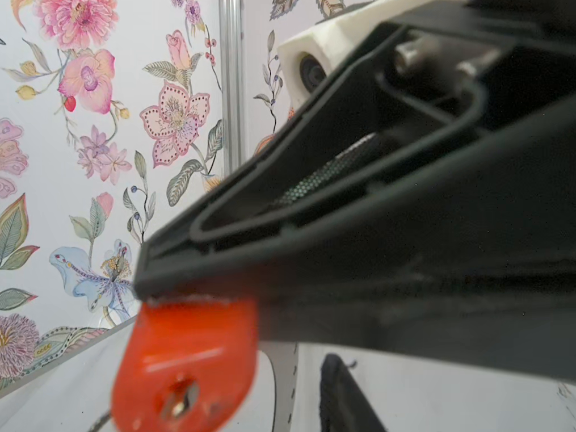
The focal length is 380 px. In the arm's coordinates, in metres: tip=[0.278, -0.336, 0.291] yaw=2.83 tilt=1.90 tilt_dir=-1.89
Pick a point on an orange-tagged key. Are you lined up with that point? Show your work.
Orange-tagged key: at (186, 374)
Where the gripper would land, going straight down: (250, 382)
Error right in the image ≈ -0.009 m
Error up in the image ≈ -0.034 m (measured parallel to the ground, though from here the point appears above the landing spot)
Image right, in the arm's axes = (cos(yaw), sin(yaw)) = (cos(2.83), sin(2.83)) = (-0.952, 0.307)
Image up, in the arm's axes = (-sin(yaw), cos(yaw)) = (-0.307, -0.952)
Move = error right * image right + error up * image up = -0.009 * (-0.952, 0.307) + (-0.034) * (-0.307, -0.952) = (0.019, 0.030) m
Goal = tip + move = (0.278, -0.336) + (0.019, 0.030) = (0.297, -0.306) m
Length of the move = sqrt(0.019^2 + 0.030^2) = 0.036 m
Lined up (within 0.02 m)? 0.036 >= 0.02, so no
